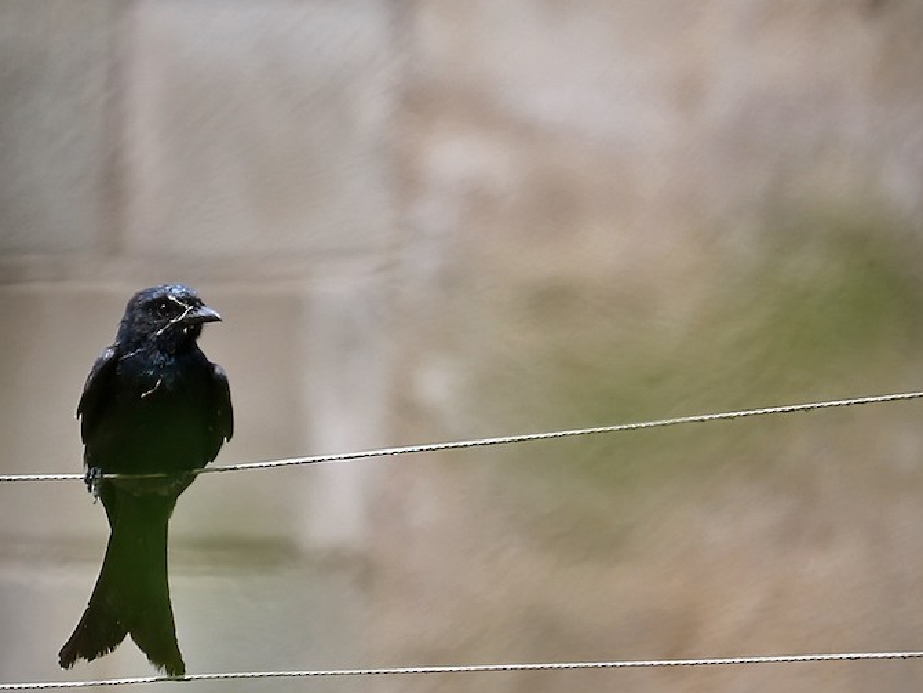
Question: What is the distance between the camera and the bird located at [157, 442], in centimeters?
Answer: From the viewpoint of this photo, the bird located at [157, 442] is 137.7 centimeters away.

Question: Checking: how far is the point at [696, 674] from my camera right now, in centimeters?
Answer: From the viewpoint of this photo, the point at [696, 674] is 142.8 centimeters away.

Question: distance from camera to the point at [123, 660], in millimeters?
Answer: The z-distance from the camera to the point at [123, 660] is 1422 millimeters.

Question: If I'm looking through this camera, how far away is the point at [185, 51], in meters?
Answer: The point at [185, 51] has a depth from the camera of 1.477 meters.

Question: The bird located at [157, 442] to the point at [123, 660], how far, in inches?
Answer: The direct distance between the bird located at [157, 442] and the point at [123, 660] works out to 6.3 inches.

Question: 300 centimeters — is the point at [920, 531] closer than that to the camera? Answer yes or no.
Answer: Yes.

